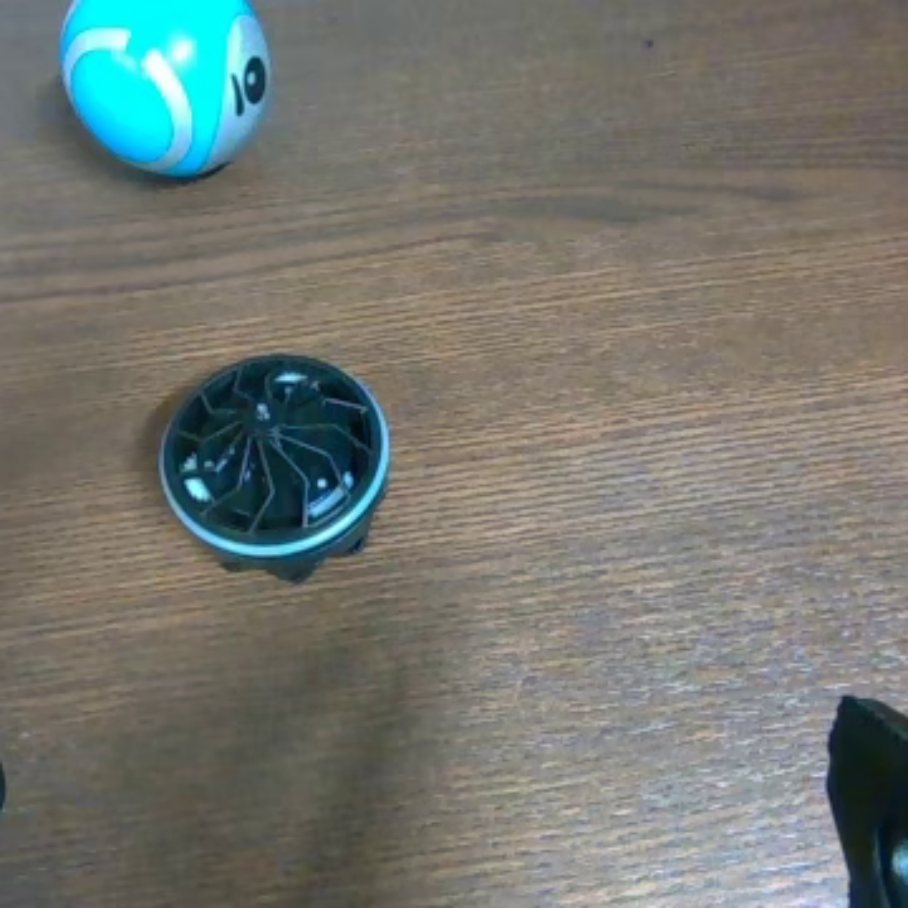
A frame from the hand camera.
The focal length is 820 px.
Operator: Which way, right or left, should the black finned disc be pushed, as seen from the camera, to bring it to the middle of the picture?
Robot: right
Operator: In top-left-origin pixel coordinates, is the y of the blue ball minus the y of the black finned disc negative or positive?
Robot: negative
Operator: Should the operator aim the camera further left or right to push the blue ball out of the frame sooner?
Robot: right
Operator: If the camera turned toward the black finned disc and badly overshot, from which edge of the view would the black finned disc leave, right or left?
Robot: right
